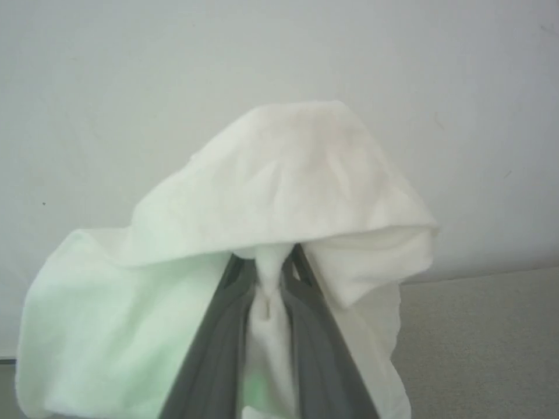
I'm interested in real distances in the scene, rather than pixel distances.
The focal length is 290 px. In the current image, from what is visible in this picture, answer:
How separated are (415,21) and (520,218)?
1.162ft

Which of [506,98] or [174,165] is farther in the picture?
[174,165]

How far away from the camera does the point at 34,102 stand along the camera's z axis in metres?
0.397

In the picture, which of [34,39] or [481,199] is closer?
[34,39]

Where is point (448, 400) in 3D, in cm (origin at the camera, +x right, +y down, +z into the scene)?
(19.6, 22.3, 33.0)

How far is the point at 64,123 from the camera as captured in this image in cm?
41.4

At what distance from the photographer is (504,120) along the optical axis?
14.06 inches

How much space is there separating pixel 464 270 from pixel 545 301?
128mm

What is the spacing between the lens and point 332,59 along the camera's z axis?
33.3 centimetres

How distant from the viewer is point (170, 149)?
42.8cm

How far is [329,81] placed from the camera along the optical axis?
349mm

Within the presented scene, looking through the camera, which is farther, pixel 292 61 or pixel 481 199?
pixel 481 199

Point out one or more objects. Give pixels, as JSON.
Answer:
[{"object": "garment", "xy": [286, 175]}]

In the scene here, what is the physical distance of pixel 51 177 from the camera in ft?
1.582

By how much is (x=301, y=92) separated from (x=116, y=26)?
0.236m

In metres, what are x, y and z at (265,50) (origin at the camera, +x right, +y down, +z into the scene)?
(-0.017, -0.187, 0.332)

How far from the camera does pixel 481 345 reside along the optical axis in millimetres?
377

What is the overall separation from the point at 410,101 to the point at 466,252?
30.6cm
